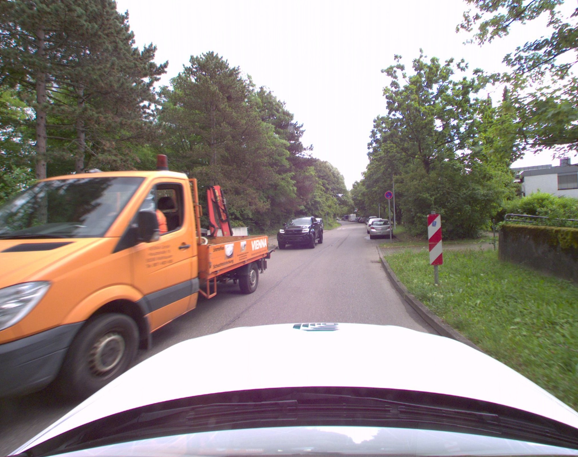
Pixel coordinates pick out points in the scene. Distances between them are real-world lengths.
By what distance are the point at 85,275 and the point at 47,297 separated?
29 centimetres

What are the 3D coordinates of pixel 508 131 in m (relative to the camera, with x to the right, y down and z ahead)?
(4.36, -1.89, 5.08)

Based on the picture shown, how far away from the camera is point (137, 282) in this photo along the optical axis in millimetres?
3092

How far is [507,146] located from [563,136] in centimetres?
97

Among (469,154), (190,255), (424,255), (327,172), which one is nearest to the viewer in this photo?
(190,255)

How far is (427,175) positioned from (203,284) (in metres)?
14.3

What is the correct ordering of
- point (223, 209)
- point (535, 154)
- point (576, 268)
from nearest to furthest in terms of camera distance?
point (576, 268), point (535, 154), point (223, 209)

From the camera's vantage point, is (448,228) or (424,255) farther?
(448,228)

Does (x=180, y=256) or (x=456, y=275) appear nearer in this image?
(x=180, y=256)

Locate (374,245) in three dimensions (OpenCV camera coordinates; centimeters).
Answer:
(494, 92, 1550)

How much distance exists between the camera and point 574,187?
2419 cm

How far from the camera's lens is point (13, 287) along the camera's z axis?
253 cm

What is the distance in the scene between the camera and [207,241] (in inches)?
179

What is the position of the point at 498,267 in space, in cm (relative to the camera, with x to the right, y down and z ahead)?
(500, 92, 625)

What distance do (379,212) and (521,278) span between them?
61559 millimetres

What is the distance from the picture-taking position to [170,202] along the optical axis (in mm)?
4390

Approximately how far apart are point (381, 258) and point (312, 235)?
19.4 feet

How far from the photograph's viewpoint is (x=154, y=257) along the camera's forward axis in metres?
3.39

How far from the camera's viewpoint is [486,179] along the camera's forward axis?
43.1 feet

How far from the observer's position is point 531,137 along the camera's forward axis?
5238 millimetres

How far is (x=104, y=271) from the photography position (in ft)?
9.15

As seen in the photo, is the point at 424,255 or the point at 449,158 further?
the point at 449,158

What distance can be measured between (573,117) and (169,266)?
599 cm
